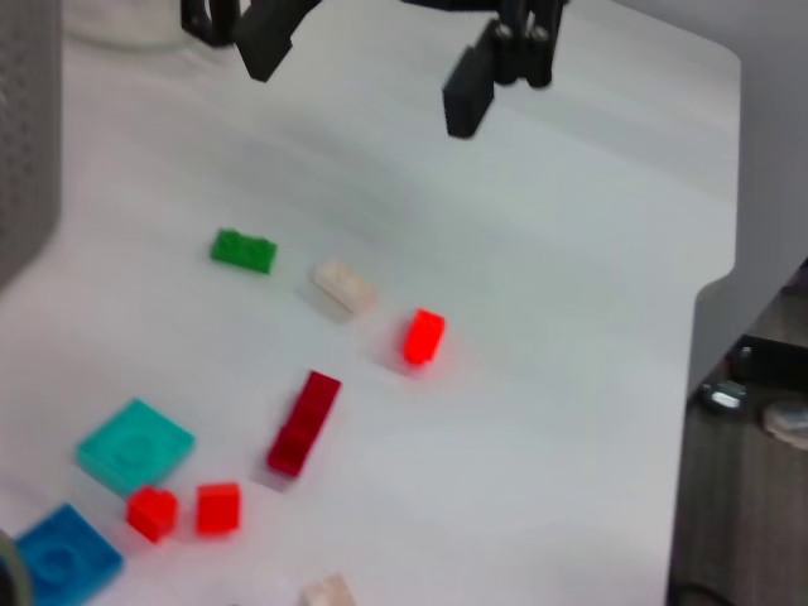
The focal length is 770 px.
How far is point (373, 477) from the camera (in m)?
0.328
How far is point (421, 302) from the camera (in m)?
0.414
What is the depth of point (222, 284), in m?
0.387
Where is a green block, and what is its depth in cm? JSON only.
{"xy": [254, 253], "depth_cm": 39.7}
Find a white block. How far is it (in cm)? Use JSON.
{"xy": [335, 277], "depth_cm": 40.9}
